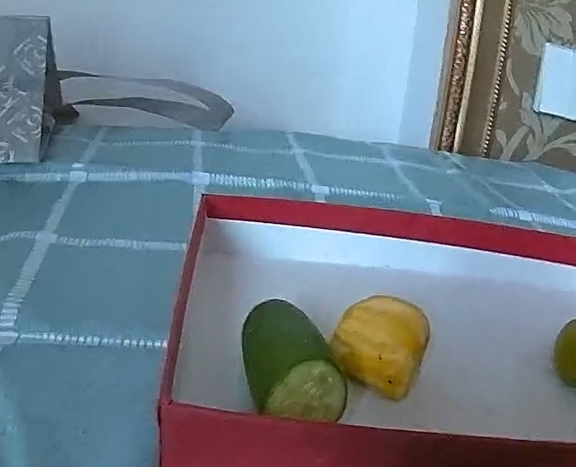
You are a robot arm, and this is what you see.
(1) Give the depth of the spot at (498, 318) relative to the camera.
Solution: 13.2 inches
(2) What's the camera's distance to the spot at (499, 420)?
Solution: 9.9 inches
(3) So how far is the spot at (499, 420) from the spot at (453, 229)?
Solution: 5.7 inches
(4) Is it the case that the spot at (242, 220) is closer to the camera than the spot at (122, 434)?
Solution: no
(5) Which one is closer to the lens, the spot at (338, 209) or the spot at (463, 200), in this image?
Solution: the spot at (338, 209)
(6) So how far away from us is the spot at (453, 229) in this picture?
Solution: 14.7 inches
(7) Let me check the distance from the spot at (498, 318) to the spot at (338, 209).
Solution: 4.3 inches
